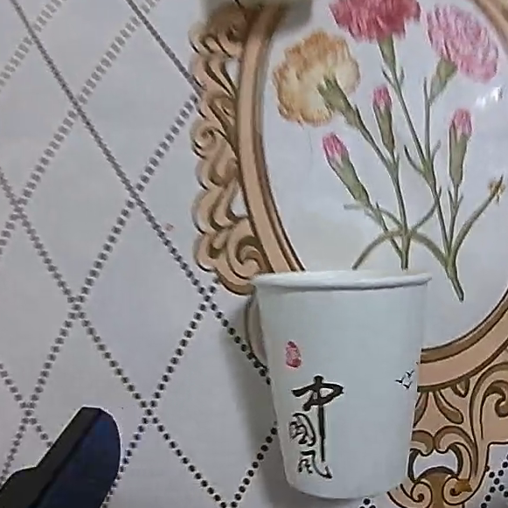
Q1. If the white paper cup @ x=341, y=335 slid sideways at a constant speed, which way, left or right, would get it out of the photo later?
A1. Left

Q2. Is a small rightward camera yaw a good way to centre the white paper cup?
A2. Yes

